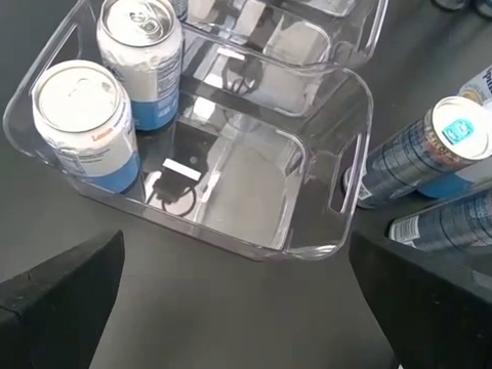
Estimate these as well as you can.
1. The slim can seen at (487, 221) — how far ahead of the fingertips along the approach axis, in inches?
5 inches
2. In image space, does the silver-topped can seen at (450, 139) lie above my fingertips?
Yes
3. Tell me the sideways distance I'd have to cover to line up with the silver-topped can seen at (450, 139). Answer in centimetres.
Right 16 centimetres
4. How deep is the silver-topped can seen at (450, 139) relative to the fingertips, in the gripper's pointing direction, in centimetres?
14 centimetres
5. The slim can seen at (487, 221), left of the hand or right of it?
Right
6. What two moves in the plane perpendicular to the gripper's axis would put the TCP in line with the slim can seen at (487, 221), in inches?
Right 7 inches; down 2 inches
